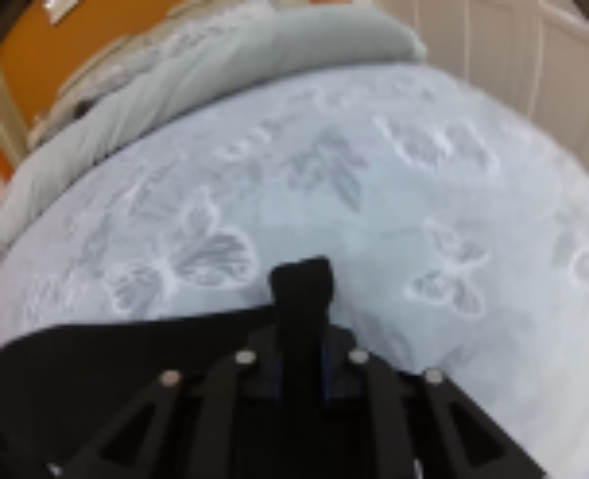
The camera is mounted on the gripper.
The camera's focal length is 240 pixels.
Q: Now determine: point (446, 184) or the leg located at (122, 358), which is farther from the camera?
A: Point (446, 184)
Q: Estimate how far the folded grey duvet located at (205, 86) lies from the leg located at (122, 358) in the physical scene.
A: 19.1 inches
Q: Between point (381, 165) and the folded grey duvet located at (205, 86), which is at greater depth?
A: The folded grey duvet located at (205, 86)
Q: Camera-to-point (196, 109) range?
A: 17.4 inches
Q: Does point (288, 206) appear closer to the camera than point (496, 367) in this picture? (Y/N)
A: N
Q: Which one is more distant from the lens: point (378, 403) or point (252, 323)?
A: Point (252, 323)
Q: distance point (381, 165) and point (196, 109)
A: 17.1 inches
